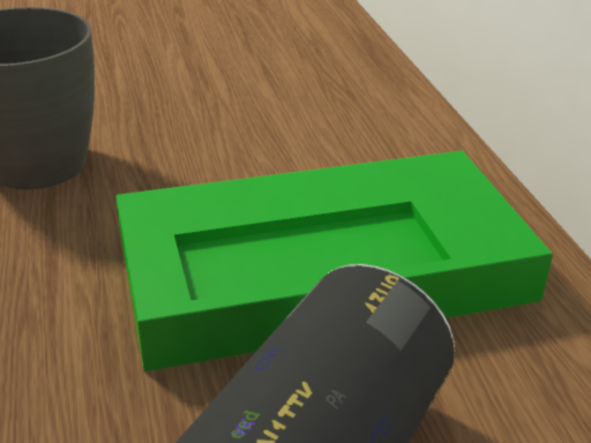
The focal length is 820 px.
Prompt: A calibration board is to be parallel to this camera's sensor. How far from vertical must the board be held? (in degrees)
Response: 35

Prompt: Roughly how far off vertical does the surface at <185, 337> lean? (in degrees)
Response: 0

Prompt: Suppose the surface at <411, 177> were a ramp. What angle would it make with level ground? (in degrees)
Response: 0

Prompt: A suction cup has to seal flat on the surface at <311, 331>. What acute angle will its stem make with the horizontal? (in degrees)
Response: 75

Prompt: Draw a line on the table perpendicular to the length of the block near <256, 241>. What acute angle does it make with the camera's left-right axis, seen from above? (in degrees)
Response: 74

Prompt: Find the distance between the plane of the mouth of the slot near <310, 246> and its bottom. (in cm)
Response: 0.7

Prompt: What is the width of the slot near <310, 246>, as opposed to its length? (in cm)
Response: 5.1

